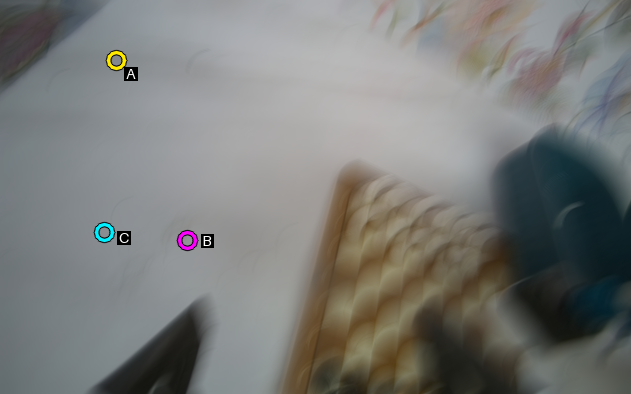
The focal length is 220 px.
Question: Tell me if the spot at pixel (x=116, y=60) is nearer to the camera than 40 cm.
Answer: Yes

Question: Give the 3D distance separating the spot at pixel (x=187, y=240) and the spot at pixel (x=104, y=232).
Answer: 6.1 cm

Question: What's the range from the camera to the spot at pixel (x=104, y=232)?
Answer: 17.8 cm

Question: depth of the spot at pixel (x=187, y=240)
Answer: 19.4 cm

